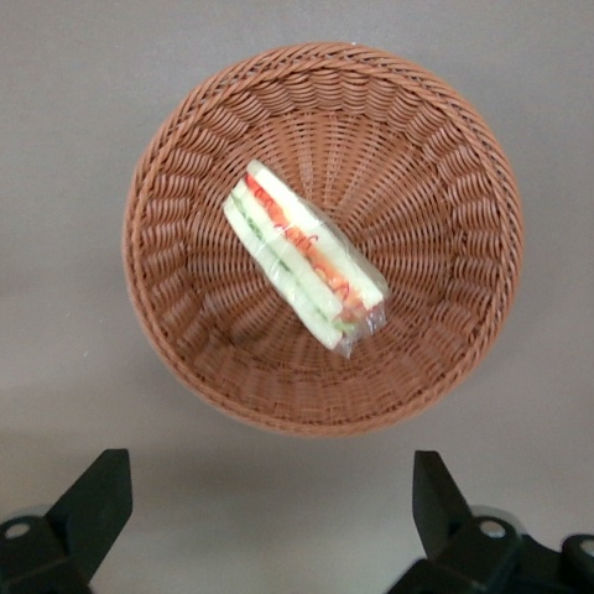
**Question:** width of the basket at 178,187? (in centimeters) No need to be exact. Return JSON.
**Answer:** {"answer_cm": 29}

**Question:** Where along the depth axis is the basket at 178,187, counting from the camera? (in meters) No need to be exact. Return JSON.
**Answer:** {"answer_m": 0.36}

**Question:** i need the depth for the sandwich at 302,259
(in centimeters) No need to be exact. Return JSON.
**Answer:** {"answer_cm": 31}

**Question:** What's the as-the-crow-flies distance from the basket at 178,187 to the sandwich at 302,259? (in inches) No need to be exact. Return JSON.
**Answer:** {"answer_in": 5}

